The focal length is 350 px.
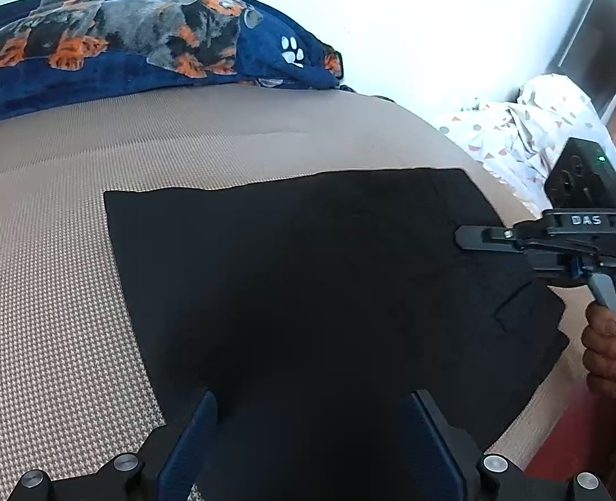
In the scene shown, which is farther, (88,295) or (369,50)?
(369,50)

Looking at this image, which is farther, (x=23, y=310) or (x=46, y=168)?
(x=46, y=168)

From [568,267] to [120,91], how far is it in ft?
1.738

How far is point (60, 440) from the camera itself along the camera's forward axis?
0.129m

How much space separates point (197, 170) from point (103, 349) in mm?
209

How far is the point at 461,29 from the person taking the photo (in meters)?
0.739

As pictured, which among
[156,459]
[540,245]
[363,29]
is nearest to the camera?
[156,459]

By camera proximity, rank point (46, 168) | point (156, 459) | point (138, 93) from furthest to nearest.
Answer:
1. point (138, 93)
2. point (46, 168)
3. point (156, 459)

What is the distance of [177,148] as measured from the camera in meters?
0.348

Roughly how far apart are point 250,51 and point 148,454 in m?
0.532

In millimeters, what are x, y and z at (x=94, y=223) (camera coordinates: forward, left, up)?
(247, 174, 29)

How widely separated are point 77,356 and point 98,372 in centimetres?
1.9

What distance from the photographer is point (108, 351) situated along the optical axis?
7.05 inches

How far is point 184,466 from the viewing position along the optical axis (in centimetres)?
7.1

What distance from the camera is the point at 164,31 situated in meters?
0.368

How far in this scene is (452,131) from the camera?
905mm

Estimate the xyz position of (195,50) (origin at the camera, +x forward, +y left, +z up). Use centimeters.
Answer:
(41.3, 15.4, 28.8)

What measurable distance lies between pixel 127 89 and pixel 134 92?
1.2 cm

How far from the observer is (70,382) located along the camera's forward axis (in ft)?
0.511

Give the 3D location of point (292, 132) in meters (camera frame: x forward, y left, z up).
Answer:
(0.450, 0.021, 0.160)

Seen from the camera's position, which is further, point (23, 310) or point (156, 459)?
point (23, 310)

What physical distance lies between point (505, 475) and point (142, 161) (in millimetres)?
365

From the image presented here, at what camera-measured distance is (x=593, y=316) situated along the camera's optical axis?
0.650 feet
